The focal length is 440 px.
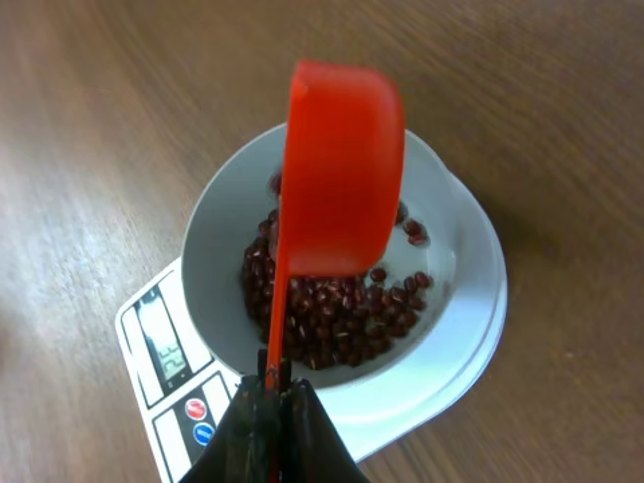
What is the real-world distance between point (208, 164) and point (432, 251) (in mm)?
193

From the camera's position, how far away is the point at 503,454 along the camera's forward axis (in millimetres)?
205

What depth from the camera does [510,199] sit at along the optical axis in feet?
0.807

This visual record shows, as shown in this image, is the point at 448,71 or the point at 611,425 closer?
the point at 611,425

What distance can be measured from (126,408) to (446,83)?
29.3cm

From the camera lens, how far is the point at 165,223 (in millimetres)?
317

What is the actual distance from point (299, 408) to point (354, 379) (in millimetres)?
92

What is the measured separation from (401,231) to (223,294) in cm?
8.9

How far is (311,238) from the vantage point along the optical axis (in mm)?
107

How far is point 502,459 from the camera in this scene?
0.671 feet

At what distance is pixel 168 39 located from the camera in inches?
15.60

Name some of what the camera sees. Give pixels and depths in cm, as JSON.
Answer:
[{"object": "beans", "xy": [341, 315], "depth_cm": 19.9}, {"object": "scoop", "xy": [341, 161], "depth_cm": 10.7}]

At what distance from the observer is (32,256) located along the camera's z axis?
351 millimetres

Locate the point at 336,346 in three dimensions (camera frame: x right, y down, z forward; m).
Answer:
(0.006, 0.047, 0.195)

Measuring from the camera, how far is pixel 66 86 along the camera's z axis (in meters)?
0.425

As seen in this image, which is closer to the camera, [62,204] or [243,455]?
[243,455]

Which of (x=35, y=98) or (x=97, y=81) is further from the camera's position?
(x=35, y=98)

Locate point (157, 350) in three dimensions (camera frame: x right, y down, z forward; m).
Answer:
(-0.101, 0.067, 0.259)
